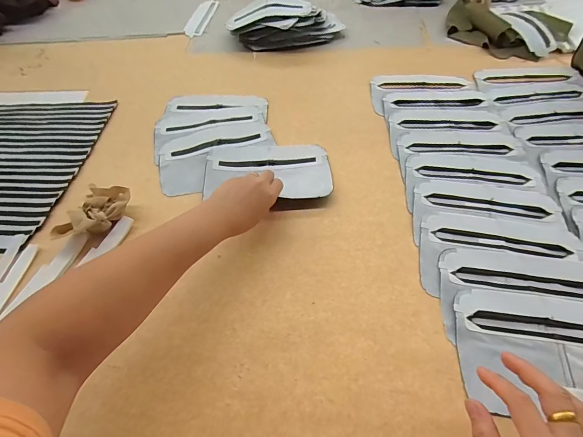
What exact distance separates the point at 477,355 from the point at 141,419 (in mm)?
348

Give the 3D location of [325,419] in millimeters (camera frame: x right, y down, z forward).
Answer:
(33, 195, 319)

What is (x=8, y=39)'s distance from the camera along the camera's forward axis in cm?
78.7

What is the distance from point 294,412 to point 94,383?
0.685 ft

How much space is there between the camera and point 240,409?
326 mm

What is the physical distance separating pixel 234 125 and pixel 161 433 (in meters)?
0.46

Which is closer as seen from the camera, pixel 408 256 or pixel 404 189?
pixel 408 256

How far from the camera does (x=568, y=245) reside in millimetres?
417

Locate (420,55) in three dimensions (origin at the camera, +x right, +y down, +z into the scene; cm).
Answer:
(27.0, -34.2, 68.7)

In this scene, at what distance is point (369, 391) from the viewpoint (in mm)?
333

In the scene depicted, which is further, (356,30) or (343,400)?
(356,30)

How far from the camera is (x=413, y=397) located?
0.33 meters

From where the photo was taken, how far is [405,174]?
508 millimetres

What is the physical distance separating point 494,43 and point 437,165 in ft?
1.29

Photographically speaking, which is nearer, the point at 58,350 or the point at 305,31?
the point at 58,350

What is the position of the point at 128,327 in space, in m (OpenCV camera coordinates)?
(-0.147, 0.098, 0.296)

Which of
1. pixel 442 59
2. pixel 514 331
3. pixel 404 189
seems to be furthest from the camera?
pixel 442 59

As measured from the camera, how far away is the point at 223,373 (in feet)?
1.14

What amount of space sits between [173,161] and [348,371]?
0.41 meters

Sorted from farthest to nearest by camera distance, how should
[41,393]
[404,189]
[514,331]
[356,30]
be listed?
[356,30] > [404,189] > [514,331] > [41,393]

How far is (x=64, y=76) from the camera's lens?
2.303 ft

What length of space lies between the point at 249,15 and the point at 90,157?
0.44 metres

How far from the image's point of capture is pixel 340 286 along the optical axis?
1.328 feet
